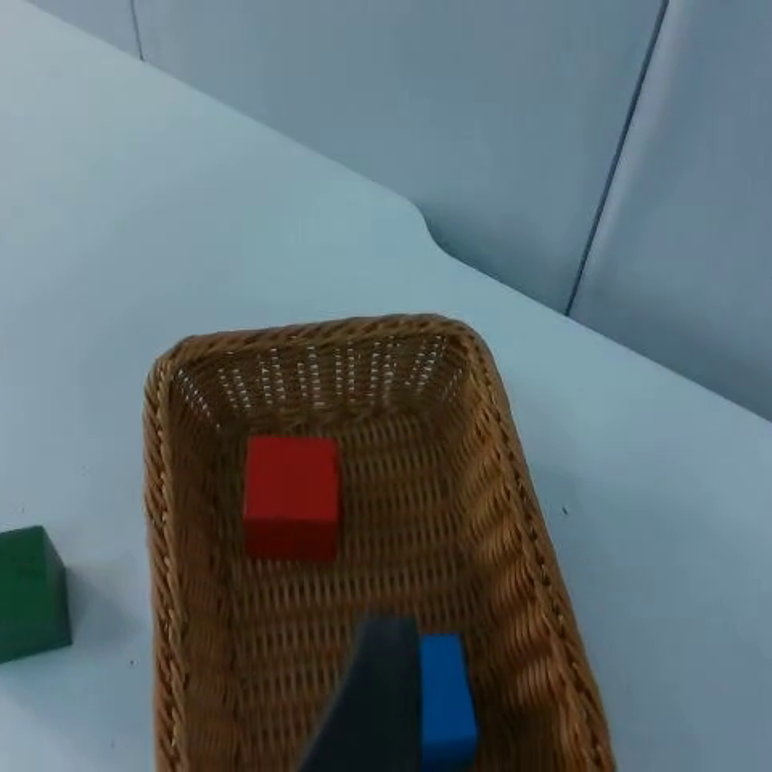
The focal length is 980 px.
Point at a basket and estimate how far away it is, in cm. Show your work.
Location: (161, 484)
Opposite edges: (149, 558), (551, 540)
Span in the image = sqrt((551 - 149)^2 + (558 - 540)^2) = 402 px
True span: about 19.8 cm
Distance = focal length * true span / span in the image = 980 * 19.8 / 402 = 48.3 cm
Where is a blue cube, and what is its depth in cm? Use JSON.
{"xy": [441, 718], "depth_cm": 43.8}
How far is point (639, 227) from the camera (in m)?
0.604
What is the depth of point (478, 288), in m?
0.665
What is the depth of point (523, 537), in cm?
48.9
